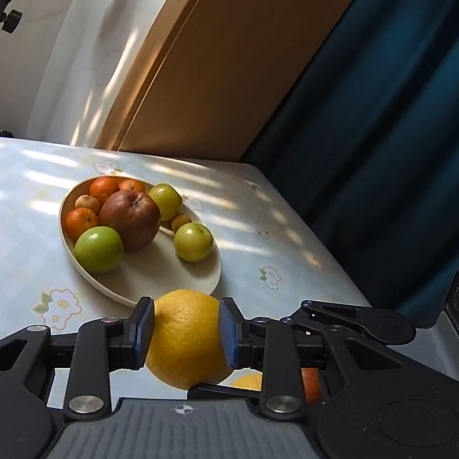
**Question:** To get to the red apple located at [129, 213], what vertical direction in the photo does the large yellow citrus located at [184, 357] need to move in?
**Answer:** up

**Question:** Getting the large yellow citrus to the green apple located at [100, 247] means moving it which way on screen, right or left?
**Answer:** left

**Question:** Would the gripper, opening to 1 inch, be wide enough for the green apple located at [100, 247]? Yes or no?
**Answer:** no

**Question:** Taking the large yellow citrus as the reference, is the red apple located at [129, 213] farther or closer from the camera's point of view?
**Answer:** farther

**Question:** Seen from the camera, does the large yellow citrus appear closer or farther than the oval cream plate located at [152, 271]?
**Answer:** closer

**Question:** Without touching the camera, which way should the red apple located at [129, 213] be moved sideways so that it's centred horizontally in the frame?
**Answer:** right

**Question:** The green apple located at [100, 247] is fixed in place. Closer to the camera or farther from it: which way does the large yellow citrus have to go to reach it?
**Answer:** farther

